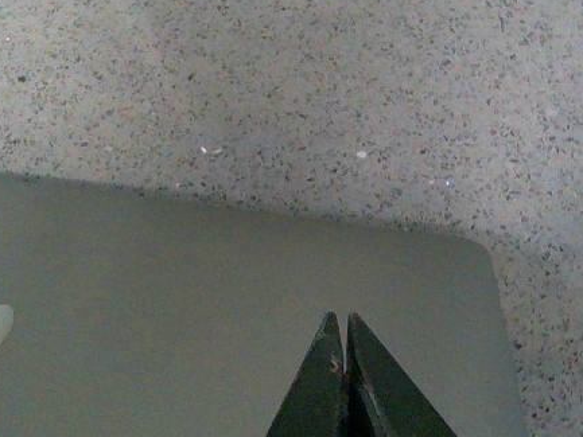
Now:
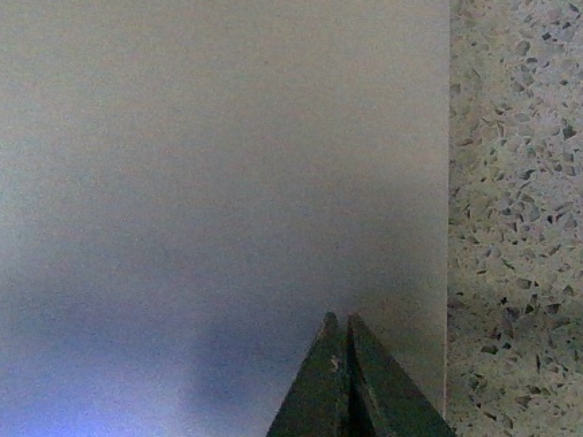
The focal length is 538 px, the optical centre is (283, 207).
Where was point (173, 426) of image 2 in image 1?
out of view
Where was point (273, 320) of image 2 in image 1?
out of view
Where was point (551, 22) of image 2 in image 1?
[537, 408]
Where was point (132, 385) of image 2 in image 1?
out of view
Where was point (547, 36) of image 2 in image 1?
[534, 418]
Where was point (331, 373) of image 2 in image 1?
on the gripper
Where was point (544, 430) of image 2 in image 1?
out of view
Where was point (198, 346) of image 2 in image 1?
out of view
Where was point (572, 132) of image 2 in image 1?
out of view
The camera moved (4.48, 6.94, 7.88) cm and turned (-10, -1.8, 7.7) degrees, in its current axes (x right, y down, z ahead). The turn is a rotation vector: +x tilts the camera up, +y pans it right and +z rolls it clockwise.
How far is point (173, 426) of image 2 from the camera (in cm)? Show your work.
Match in image 1: out of view, so can't triangulate
Depth by eye ≈ 10.5 cm
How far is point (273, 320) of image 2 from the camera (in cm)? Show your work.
Match in image 1: out of view, so can't triangulate
Depth by eye ≈ 10.7 cm
